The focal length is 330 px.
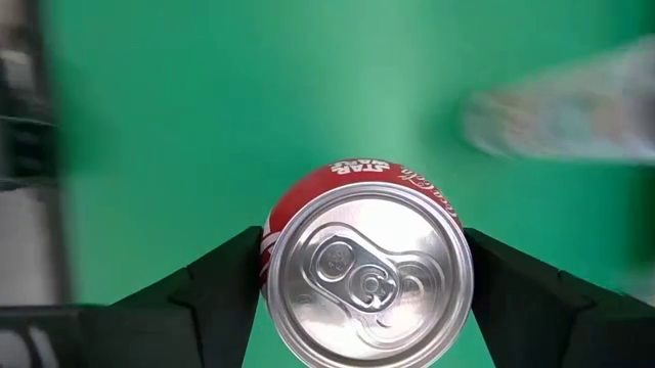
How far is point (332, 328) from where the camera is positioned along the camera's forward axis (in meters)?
0.084

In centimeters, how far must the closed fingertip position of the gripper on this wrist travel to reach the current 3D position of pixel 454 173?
20.7

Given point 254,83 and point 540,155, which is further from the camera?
point 254,83

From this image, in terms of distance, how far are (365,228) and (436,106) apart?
22.6 centimetres

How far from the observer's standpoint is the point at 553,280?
7.0 cm

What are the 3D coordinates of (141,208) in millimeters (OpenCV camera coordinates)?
(-150, 18, 265)

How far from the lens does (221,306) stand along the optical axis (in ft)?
0.239

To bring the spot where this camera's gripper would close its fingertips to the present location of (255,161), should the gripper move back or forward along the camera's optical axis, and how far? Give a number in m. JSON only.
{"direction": "forward", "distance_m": 0.162}

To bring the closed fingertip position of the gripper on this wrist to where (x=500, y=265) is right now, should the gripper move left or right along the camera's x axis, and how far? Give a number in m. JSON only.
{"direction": "right", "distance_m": 0.031}

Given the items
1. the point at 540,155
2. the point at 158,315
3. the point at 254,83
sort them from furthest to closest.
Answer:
the point at 254,83 > the point at 540,155 > the point at 158,315

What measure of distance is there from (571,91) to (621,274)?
0.776ft

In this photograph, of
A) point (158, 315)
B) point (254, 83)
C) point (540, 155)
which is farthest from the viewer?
point (254, 83)

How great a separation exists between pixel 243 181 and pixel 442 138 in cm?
17.1

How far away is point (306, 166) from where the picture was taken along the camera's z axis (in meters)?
0.275

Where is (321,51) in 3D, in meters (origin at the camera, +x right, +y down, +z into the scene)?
(-0.006, -0.107, 0.266)

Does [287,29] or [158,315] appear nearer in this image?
[158,315]

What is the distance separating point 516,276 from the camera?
0.075 meters

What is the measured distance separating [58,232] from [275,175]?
176 millimetres

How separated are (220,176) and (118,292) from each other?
126mm

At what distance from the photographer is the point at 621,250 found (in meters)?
0.315

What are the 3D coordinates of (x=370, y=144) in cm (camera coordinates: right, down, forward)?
(3.4, -3.4, 27.9)

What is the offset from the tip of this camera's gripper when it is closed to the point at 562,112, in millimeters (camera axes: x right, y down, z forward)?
(127, -61, 85)

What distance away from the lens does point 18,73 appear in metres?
0.232

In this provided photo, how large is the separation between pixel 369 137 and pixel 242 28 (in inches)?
5.22

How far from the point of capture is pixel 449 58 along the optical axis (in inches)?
10.89

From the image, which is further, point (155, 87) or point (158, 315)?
point (155, 87)

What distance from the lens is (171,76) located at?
25.7 centimetres
